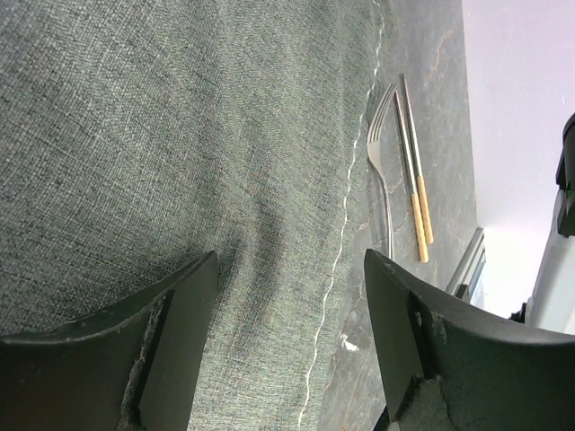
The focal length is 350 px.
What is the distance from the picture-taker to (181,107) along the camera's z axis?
0.143 meters

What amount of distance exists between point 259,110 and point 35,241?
0.378ft

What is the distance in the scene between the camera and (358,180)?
0.267m

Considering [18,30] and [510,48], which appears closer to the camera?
[18,30]

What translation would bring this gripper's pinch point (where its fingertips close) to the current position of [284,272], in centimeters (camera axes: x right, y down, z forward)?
(-0.3, 1.2, 4.7)

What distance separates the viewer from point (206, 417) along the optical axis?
0.152 metres

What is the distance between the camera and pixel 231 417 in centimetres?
16.3

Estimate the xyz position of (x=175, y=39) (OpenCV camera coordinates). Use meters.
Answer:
(-0.047, -0.072, 0.141)

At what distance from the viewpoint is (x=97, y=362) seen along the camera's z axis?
0.062 m

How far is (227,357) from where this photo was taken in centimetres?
16.2

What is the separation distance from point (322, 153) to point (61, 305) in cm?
16.5

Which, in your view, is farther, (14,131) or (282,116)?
(282,116)

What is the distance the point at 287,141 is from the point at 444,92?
1.193ft

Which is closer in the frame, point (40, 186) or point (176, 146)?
point (40, 186)

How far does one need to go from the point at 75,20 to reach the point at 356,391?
0.895 ft

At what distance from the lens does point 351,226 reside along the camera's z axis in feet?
0.849

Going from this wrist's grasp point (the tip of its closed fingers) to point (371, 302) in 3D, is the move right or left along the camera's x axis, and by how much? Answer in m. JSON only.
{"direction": "right", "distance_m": 0.033}

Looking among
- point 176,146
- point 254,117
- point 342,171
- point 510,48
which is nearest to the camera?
point 176,146

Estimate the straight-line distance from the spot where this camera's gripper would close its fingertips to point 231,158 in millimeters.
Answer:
56

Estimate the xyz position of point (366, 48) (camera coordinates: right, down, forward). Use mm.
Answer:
(59, -136, 282)

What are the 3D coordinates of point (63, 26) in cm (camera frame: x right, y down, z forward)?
(-7.2, -6.0, 10.9)

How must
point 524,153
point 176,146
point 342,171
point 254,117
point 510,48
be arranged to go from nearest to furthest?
point 176,146, point 254,117, point 342,171, point 510,48, point 524,153

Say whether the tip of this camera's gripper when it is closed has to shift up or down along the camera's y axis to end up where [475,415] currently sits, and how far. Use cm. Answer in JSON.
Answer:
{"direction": "down", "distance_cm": 1.8}

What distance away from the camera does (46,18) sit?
0.345 ft

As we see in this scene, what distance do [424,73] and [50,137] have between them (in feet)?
1.306

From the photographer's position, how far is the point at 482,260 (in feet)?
2.214

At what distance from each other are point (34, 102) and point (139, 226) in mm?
50
